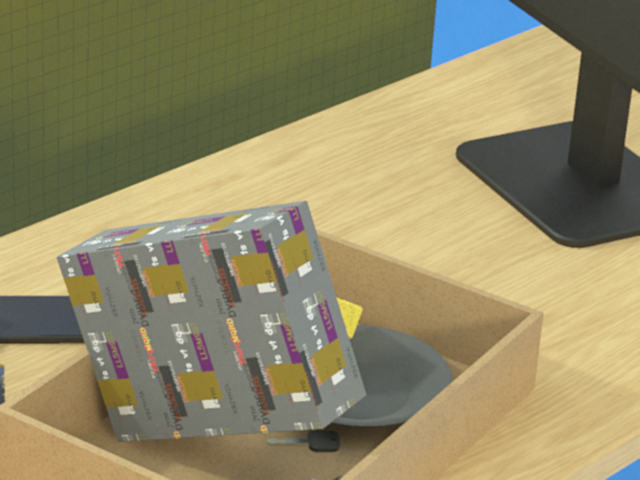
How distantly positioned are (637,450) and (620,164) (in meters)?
0.42

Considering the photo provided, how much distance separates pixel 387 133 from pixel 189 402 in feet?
2.09

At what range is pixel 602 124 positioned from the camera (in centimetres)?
210.0

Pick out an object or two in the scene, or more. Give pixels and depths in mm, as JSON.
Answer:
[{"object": "key", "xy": [312, 441], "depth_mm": 1730}]

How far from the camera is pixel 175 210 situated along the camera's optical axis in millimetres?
2062

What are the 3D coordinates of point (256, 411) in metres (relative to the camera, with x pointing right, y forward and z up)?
(-0.047, 1.624, -0.127)

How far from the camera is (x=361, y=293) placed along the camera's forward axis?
1.88 metres

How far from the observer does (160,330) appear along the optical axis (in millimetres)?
1649

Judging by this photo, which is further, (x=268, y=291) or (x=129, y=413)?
(x=129, y=413)

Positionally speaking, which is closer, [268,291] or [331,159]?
[268,291]

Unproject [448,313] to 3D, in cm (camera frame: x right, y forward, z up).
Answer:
(10.8, 183.6, -6.2)

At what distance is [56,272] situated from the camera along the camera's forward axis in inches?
76.77

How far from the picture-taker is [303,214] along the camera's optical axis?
1.60 meters

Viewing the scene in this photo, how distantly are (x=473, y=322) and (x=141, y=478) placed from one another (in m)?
0.38

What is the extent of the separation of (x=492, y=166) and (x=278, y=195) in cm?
21.9

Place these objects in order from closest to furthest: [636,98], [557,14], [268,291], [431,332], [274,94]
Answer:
1. [268,291]
2. [431,332]
3. [557,14]
4. [636,98]
5. [274,94]

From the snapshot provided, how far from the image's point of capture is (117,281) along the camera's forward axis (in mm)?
1656

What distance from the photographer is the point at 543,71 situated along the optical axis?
238.1 centimetres
